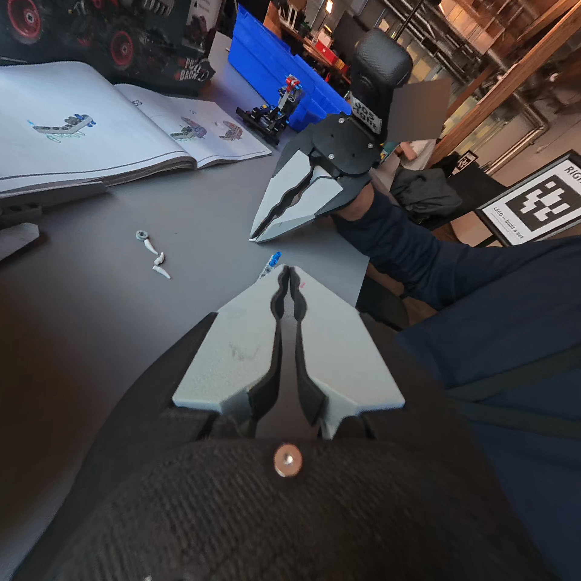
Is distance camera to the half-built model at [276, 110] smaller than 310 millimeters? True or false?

False

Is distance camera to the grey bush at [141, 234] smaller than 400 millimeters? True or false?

True

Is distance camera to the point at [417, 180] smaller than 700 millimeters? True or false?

False

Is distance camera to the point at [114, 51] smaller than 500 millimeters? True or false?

True

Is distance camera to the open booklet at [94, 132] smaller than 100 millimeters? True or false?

False

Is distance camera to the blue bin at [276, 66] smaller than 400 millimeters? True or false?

False

